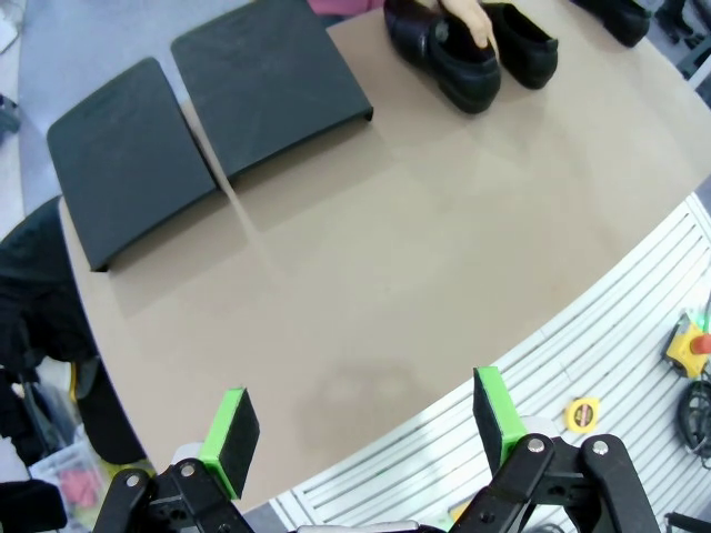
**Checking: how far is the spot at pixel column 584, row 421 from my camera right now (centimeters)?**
56.2 centimeters.

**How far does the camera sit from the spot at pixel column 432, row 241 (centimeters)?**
52.0 centimeters.

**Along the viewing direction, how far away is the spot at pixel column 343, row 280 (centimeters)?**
51.2 centimeters.

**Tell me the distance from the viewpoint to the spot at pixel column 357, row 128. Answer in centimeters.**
56.2 centimeters.

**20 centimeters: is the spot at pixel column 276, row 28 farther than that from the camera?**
Yes.

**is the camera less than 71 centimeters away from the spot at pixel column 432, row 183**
Yes.

